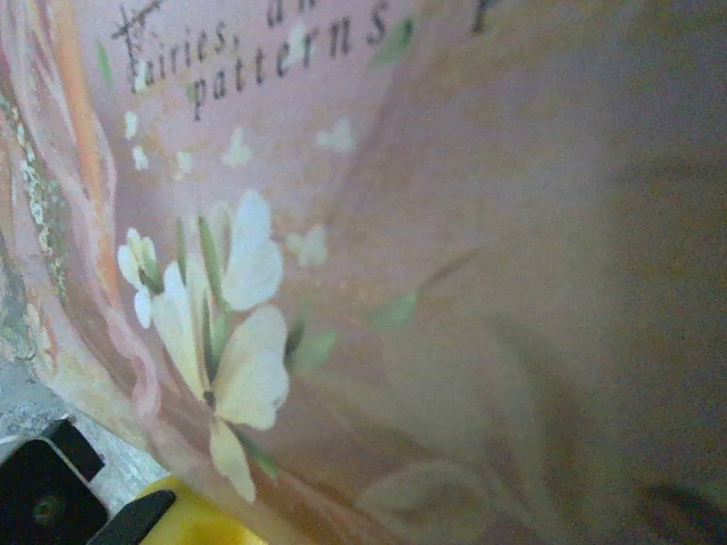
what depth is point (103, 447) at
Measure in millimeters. 463 mm
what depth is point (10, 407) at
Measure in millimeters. 561 mm
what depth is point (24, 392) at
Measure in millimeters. 576 mm
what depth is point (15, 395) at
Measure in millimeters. 569 mm
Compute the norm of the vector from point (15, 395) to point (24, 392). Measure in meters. 0.010 m
